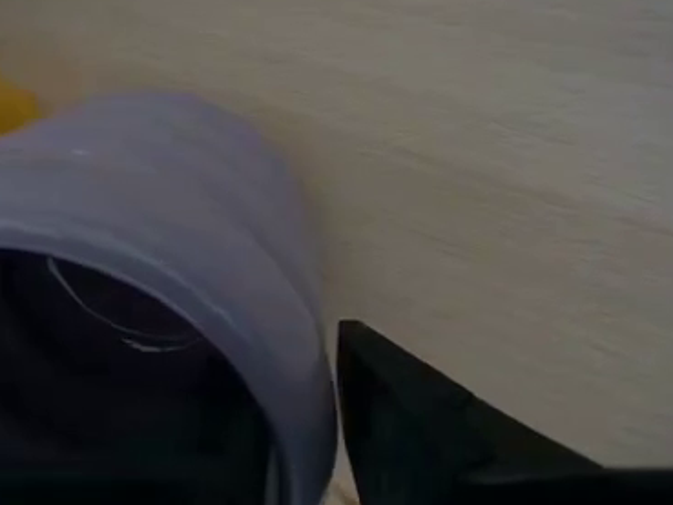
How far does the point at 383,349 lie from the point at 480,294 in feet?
0.239

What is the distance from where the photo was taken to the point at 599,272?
0.153 meters

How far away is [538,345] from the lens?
0.157m

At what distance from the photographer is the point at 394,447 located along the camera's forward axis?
0.252ft

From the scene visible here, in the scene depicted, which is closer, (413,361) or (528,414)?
(413,361)

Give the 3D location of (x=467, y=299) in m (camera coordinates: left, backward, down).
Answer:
(-0.034, -0.160, 0.012)

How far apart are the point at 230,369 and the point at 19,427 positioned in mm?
68

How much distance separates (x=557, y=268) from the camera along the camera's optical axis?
0.508ft

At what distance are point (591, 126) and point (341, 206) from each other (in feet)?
0.209

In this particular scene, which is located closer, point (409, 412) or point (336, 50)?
point (409, 412)

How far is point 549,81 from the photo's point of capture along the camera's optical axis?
0.498 ft

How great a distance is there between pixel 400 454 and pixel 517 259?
3.64 inches

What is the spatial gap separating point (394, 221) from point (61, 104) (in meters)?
0.110

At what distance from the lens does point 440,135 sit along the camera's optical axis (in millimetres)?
157

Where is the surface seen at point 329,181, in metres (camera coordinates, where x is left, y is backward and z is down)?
(0.002, -0.163, -0.019)

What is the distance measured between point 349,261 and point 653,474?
0.128 metres

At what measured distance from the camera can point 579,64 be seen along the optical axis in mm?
150

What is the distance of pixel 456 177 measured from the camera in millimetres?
157

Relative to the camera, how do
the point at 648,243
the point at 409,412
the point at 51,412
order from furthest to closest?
1. the point at 648,243
2. the point at 51,412
3. the point at 409,412

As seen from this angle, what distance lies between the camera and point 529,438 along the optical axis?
0.067m

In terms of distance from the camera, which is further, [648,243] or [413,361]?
[648,243]

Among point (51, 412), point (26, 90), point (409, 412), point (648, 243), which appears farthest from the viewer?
point (26, 90)

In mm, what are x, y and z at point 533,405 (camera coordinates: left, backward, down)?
(-50, -159, 39)
